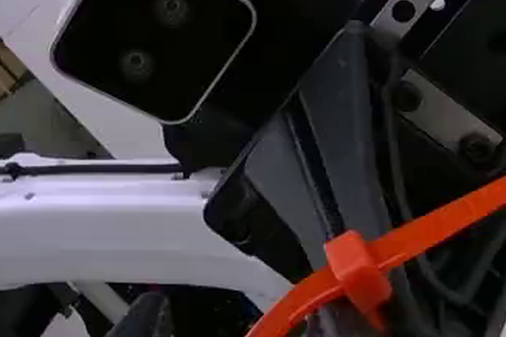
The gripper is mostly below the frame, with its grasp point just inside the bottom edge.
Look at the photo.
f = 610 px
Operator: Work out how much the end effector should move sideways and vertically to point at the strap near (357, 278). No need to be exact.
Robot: right: 17 mm, up: 9 mm
